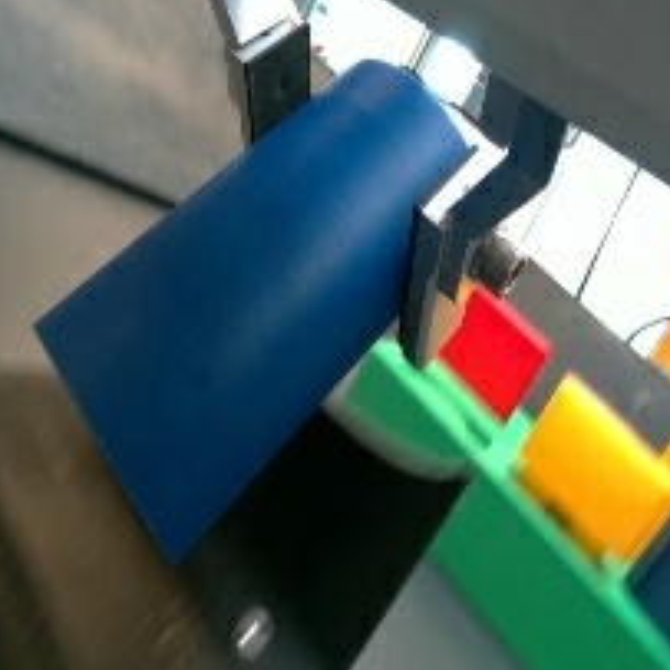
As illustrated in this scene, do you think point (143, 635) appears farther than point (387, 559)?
No

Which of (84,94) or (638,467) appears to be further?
(84,94)

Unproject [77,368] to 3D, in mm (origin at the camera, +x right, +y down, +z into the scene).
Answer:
(-50, 5, 98)

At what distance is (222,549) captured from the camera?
0.168 m

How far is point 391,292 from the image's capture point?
121 millimetres

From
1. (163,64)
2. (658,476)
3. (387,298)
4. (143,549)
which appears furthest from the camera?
(163,64)

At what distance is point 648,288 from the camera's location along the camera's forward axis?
221.8 centimetres

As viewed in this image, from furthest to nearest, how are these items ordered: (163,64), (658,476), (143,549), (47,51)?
1. (163,64)
2. (47,51)
3. (658,476)
4. (143,549)

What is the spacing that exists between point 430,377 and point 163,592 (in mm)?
225

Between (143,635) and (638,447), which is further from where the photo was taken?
(638,447)

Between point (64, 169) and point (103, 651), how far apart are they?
0.272m

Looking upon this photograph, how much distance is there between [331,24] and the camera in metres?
3.325

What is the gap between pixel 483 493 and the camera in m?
0.267

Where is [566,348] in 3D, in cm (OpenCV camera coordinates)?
(24.2, 1.1, 54.3)

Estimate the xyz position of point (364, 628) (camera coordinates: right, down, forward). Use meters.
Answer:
(0.009, 0.068, 0.156)

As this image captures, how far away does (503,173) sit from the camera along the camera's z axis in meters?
0.100

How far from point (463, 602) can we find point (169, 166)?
31.3 centimetres

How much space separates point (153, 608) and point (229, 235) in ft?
0.266

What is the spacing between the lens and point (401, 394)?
0.937ft

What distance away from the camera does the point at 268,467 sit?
0.572 ft

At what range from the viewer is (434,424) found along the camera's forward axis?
279 mm

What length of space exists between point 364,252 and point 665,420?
1.653 ft

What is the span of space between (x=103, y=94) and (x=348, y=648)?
32.3cm
